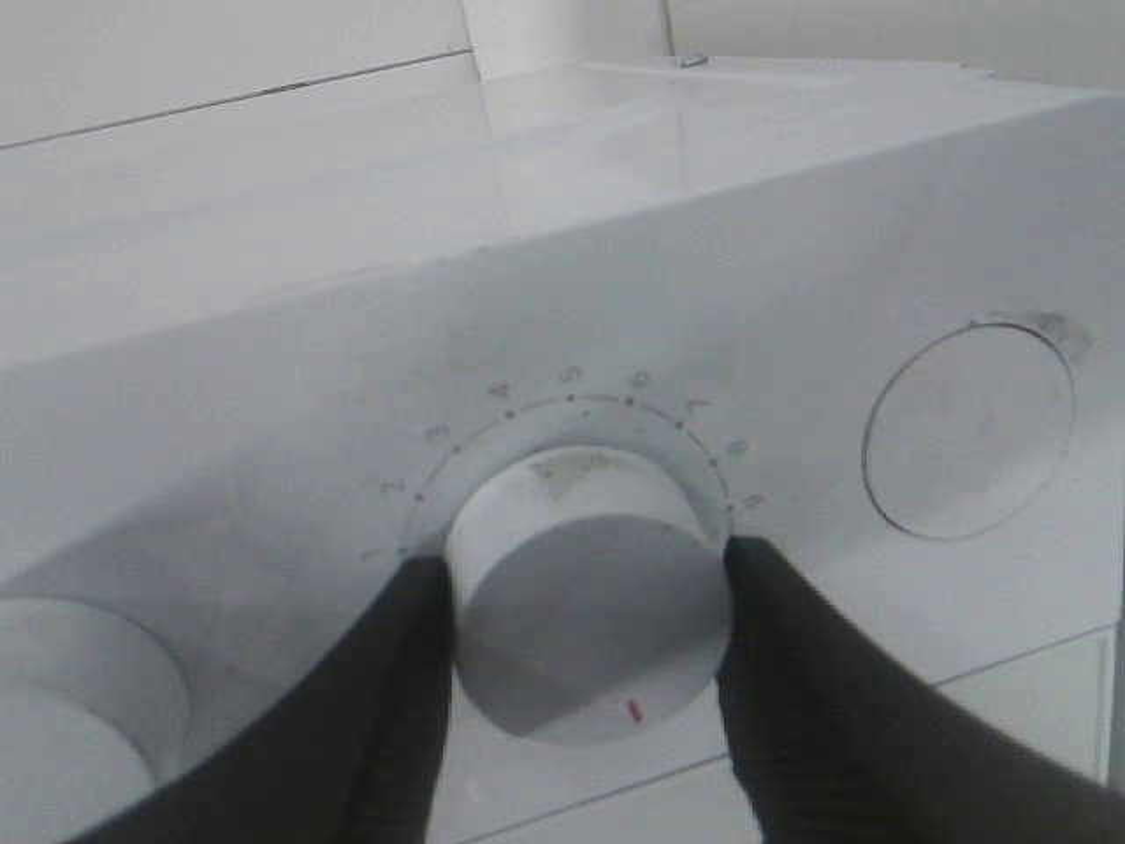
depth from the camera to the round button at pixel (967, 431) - 13.3 centimetres
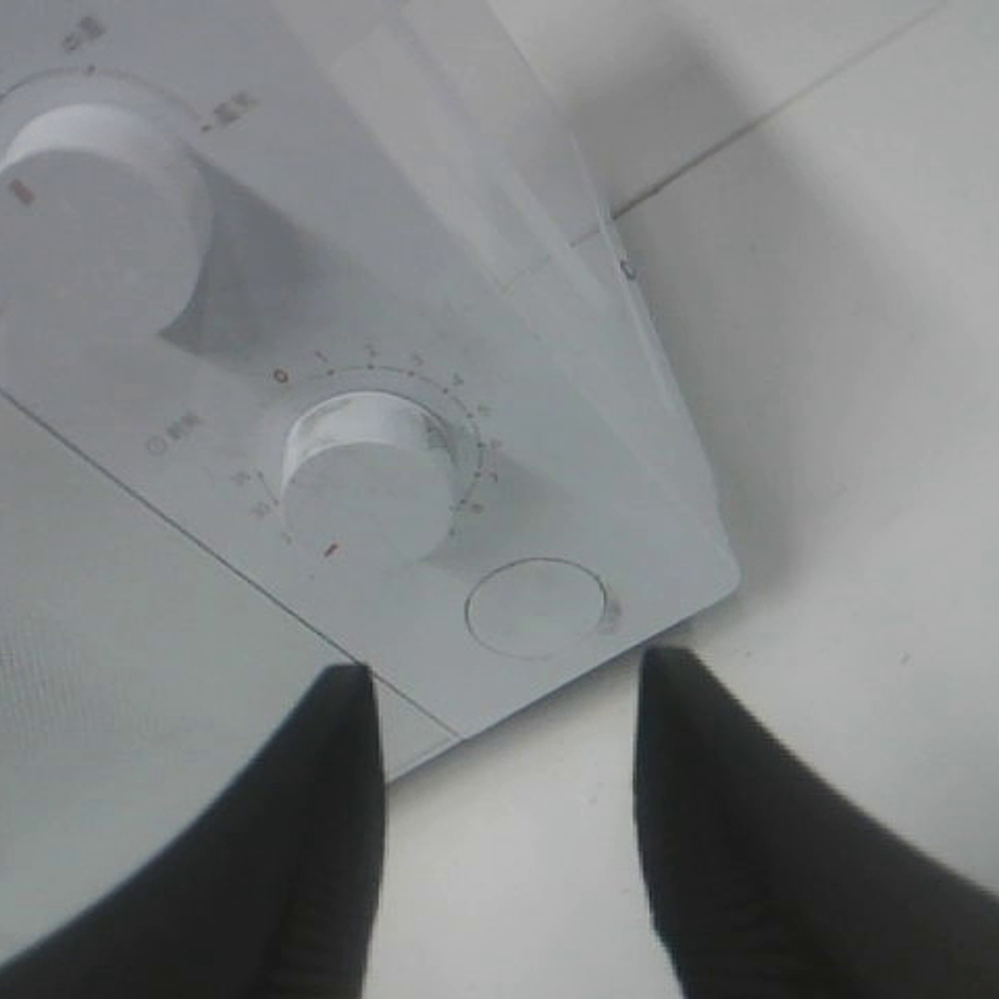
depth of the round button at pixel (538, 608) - 26.0 centimetres
